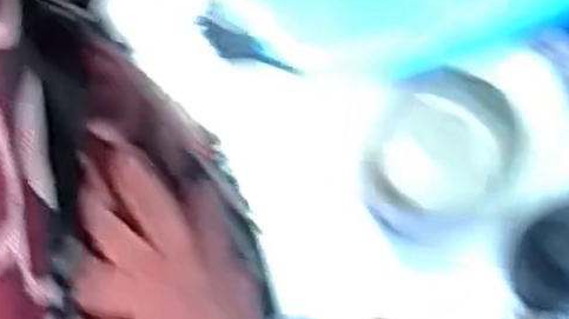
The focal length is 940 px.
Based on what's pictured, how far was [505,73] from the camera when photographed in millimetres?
561

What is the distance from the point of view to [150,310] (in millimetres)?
347

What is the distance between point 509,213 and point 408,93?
0.294ft

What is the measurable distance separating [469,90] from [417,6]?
1.039ft

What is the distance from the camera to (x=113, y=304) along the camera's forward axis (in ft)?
1.10

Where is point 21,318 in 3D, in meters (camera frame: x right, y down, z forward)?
(-0.077, 0.046, 0.269)

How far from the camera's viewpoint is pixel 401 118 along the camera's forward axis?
1.738 ft

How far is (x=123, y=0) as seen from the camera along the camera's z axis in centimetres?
58.5

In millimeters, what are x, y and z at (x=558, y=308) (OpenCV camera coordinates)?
(154, 84, 535)

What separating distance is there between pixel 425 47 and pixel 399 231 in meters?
0.34

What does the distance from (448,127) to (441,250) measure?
7.0 centimetres

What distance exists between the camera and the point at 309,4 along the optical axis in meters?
0.22

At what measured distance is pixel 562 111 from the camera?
565 millimetres

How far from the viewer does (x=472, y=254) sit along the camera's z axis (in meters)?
0.53

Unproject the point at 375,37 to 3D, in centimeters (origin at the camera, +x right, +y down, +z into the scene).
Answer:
(2.0, -2.7, 21.3)

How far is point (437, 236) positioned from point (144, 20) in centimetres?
22.0

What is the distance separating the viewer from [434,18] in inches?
8.08
